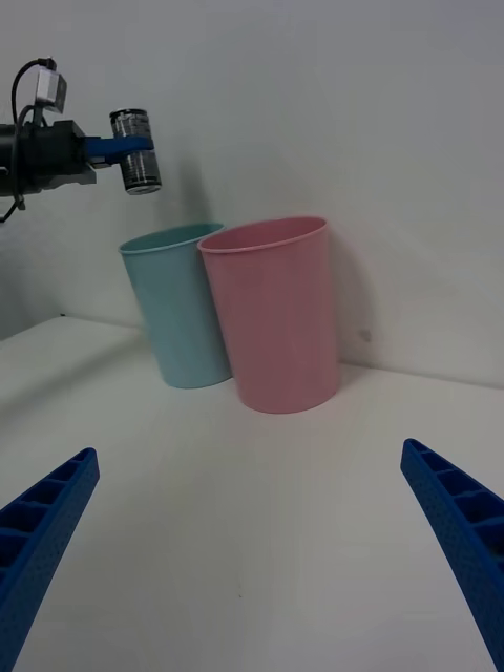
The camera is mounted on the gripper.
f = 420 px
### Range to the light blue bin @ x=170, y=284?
0.553 m.

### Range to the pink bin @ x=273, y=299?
0.460 m.

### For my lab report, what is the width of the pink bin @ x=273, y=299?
0.141 m.

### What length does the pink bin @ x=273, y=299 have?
0.264 m.

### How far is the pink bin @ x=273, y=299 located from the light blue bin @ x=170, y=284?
0.164 m.

